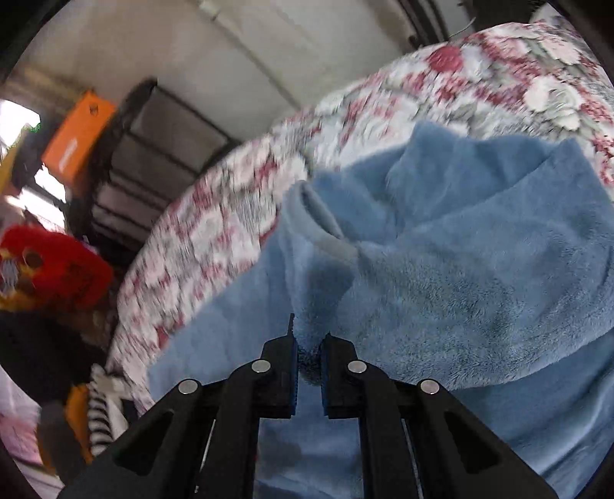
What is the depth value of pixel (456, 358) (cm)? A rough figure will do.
Close to 11 centimeters.
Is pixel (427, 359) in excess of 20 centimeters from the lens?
no
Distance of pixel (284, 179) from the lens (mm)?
305 millimeters from the camera.
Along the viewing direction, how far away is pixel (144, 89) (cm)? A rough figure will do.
Looks like 43 centimeters.
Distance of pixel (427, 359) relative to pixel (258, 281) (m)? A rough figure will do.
About 0.20 meters.
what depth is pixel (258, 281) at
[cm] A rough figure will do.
It's roughly 26 centimeters from the lens.
